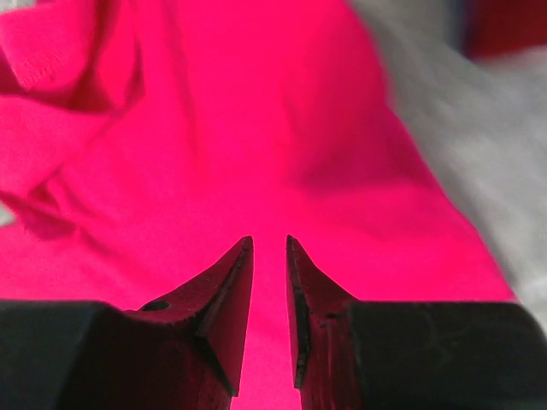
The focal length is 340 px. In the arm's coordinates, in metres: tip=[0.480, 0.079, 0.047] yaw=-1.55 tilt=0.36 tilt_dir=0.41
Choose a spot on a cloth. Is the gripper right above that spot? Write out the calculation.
Cloth: pixel (173, 128)
Where the gripper would land: (277, 214)
Error right in the image ≈ -0.046 m
Error up in the image ≈ 0.044 m
Image right, in the arm's axes = (cos(yaw), sin(yaw)) = (cos(-1.55), sin(-1.55)) = (0.021, -1.000)
Image up, in the arm's axes = (-sin(yaw), cos(yaw)) = (1.000, 0.021)
Move = error right × image right + error up × image up = -0.046 × (0.021, -1.000) + 0.044 × (1.000, 0.021) = (0.043, 0.047) m
Goal = tip + move = (0.480, 0.079) + (0.043, 0.047) = (0.523, 0.126) m
Length of the move = √(0.043² + 0.047²) = 0.064 m
Lined up (within 0.02 m)? 0.064 ≥ 0.02, so no
